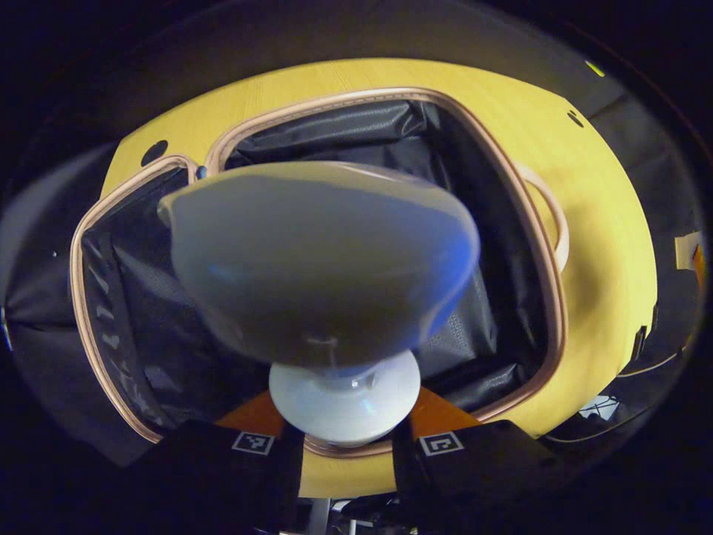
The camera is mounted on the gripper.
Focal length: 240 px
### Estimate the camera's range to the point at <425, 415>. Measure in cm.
8.7

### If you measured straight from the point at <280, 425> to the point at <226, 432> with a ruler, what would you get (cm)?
2.5

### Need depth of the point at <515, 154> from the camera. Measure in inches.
13.9

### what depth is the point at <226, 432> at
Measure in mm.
63

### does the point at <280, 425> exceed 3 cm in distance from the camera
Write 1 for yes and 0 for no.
1

